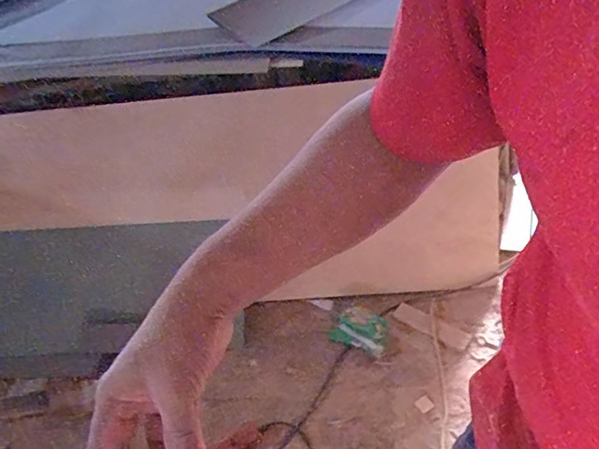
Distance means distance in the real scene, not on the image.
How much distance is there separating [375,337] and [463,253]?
361 millimetres

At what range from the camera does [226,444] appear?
1.230m

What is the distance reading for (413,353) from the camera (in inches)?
53.64

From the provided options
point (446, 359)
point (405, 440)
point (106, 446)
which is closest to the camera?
point (106, 446)

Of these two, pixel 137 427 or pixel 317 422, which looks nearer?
pixel 137 427

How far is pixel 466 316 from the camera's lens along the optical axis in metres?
1.399

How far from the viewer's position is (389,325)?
139.8 cm

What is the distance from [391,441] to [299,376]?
0.938 ft

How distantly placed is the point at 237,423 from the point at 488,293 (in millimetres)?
781

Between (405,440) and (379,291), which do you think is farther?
(379,291)

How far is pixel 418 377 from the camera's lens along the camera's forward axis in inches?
52.24

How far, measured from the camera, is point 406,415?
1.264m

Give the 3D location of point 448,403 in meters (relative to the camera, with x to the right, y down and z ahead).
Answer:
(0.378, 0.454, 1.263)

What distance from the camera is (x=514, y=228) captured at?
154.6 cm

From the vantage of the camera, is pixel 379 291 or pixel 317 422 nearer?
pixel 317 422

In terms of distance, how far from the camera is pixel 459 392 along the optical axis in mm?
1274

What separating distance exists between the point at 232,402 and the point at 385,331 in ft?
1.481

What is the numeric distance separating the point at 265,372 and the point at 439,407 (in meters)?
0.457

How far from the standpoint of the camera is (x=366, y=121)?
0.384 metres

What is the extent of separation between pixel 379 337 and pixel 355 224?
3.381 feet

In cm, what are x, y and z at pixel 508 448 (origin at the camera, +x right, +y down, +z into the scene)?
(18.3, 19.6, 43.5)

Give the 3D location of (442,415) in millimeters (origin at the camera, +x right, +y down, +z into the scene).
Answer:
(358, 477, 1247)

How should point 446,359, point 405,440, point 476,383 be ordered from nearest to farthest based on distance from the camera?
point 476,383
point 405,440
point 446,359
